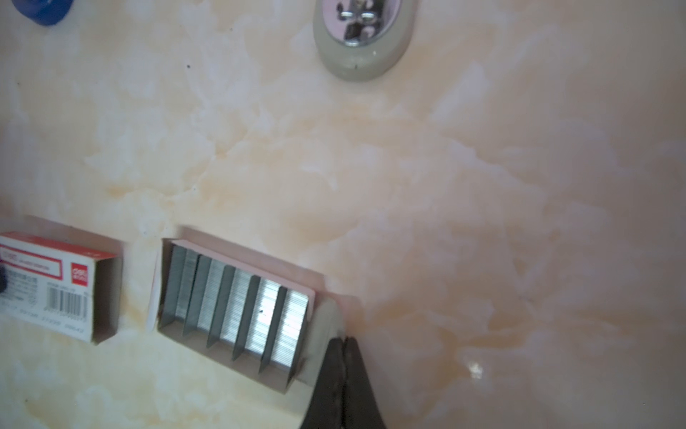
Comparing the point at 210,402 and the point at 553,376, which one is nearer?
the point at 553,376

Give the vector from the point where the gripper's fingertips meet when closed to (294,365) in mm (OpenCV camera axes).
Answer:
(-19, 9, 8)

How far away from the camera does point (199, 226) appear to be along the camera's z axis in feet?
0.37

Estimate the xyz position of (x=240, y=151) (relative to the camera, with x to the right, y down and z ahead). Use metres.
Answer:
(-0.045, -0.026, 0.107)

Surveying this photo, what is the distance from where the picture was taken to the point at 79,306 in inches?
4.56

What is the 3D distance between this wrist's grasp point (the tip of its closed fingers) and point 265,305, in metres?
0.04

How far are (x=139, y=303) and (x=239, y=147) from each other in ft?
0.30

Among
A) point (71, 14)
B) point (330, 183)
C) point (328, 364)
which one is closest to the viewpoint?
point (328, 364)

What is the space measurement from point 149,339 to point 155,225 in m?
0.05

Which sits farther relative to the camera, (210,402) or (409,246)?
(210,402)

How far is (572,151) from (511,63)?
35mm

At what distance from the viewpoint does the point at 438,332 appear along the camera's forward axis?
91 mm

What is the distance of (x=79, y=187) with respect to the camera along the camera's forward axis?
12.7cm

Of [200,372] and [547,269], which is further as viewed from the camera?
[200,372]

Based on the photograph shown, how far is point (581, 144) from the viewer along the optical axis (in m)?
0.08

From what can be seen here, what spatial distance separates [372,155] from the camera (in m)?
0.10

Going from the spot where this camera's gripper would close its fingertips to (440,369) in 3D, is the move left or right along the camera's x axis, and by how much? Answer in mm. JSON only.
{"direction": "right", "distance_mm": 39}

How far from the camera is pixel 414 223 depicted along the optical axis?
92 millimetres

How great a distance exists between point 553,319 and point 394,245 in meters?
0.06

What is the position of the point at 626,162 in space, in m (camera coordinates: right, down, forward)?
(0.092, -0.016, 0.078)

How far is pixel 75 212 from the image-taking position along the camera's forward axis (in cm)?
12.8

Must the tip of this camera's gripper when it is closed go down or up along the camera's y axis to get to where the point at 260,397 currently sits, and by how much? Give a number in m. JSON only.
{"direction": "down", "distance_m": 0.026}

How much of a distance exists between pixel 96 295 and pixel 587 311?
0.20 m

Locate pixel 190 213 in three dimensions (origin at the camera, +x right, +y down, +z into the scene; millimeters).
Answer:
(-71, -1, 113)

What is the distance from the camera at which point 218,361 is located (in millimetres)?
106

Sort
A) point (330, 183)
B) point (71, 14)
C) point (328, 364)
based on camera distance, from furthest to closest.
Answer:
1. point (71, 14)
2. point (330, 183)
3. point (328, 364)

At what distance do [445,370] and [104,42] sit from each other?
0.696 feet
